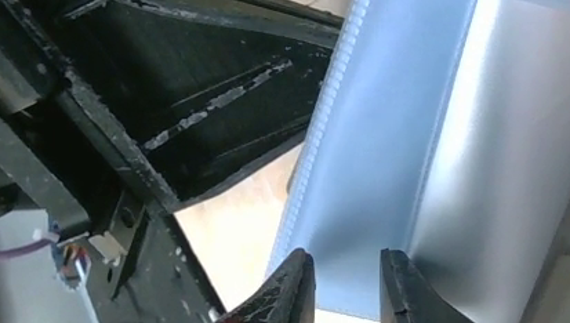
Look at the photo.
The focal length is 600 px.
1. What's the distance from my viewpoint to the point at [556, 170]?
129 mm.
2. What's the camera's distance to the silver-grey panel at pixel [526, 160]?
127 mm.
3. I'd like the distance from the camera to the point at [82, 164].
175 mm.
